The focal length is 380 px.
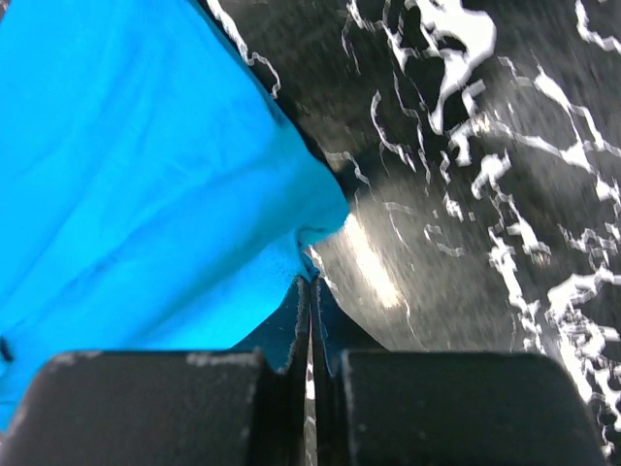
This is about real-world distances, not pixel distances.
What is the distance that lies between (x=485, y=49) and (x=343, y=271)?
0.441 feet

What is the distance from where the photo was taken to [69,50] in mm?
215

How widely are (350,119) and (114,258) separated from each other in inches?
7.97

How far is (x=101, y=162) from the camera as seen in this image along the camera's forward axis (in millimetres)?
243

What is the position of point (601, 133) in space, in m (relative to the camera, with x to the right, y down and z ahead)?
(0.122, -0.044, 0.160)

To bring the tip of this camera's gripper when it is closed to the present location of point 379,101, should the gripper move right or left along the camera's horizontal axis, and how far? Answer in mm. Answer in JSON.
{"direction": "right", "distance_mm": 33}

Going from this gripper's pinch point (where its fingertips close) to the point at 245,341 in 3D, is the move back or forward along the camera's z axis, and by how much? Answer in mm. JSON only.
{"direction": "back", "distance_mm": 62}

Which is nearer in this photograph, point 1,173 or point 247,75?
point 247,75

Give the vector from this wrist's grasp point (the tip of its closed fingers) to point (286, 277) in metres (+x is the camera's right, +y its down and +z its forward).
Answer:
(-0.016, 0.006, 0.092)

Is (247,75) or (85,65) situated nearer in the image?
(247,75)

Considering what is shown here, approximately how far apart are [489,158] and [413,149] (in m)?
0.035

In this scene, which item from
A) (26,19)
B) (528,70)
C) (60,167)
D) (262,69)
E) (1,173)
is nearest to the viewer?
(528,70)

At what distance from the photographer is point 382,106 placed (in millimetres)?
182

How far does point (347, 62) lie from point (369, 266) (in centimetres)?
11.0

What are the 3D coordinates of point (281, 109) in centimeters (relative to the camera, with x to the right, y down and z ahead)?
(-1.7, -6.7, 19.8)

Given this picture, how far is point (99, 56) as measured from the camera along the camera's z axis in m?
0.211

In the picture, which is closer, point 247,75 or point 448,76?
point 448,76

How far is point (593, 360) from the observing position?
8.10 inches

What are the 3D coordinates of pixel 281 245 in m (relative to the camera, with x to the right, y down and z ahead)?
(-0.020, 0.005, 0.232)

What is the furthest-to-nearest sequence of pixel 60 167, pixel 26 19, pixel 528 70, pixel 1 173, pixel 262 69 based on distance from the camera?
pixel 1 173, pixel 60 167, pixel 26 19, pixel 262 69, pixel 528 70

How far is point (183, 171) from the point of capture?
0.752 ft

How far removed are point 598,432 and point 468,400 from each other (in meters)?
0.269

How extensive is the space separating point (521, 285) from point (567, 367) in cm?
5.9

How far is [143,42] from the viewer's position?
200 mm

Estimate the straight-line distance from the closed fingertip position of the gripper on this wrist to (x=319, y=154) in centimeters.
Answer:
8.3

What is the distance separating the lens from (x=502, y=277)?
0.660ft

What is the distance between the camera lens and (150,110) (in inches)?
8.53
